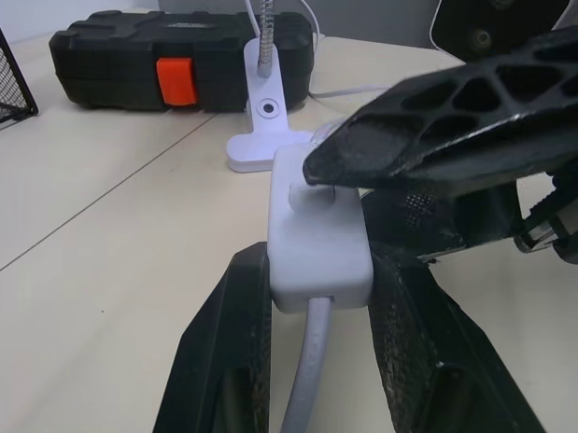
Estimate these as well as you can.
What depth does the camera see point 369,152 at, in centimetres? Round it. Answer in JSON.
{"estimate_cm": 8}
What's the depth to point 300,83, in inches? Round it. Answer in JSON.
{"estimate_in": 15}
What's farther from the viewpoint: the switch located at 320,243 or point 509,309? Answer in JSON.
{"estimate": "point 509,309"}
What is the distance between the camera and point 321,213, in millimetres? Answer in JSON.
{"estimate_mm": 87}
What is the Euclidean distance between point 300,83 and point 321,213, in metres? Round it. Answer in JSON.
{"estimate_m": 0.32}
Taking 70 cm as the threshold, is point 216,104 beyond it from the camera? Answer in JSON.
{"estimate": false}
